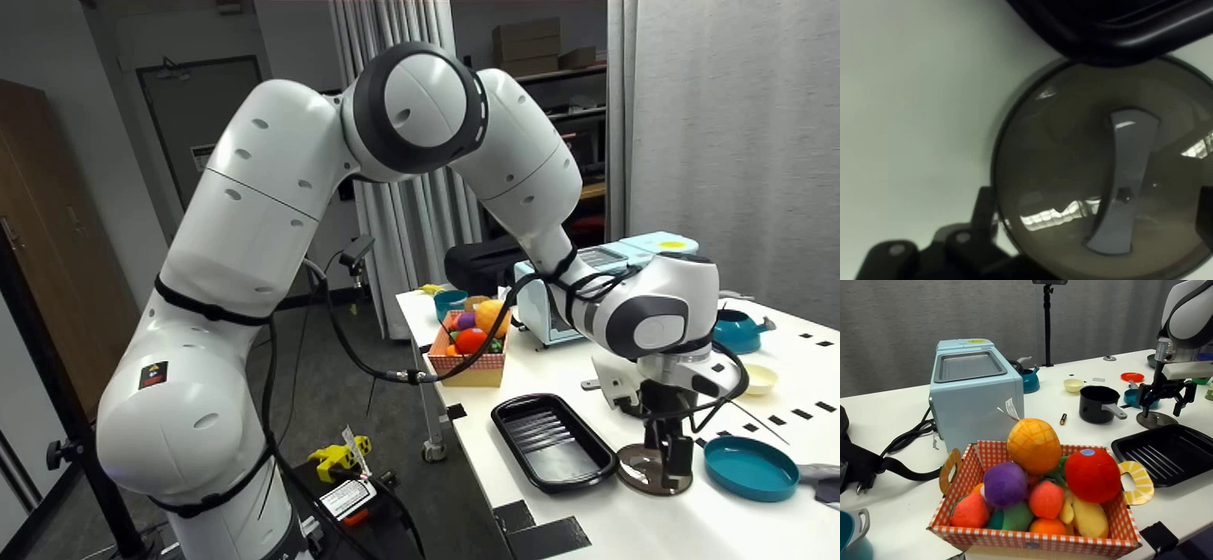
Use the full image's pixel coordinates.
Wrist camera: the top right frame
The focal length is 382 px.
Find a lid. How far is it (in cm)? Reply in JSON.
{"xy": [1062, 160], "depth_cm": 17.0}
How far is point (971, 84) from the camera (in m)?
0.165
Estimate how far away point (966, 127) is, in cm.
17.0
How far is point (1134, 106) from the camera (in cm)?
16.1
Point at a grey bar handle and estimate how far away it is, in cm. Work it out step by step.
Position in the image: (1127, 169)
Edges: (1104, 254), (1137, 109)
Span in pixels = √((1137 − 1104)² + (254 − 109)²) = 149 px
Real span ≈ 6.9 cm
Distance = focal length × real span ÷ span in pixels = 382 × 6.9 ÷ 149 = 17.7 cm
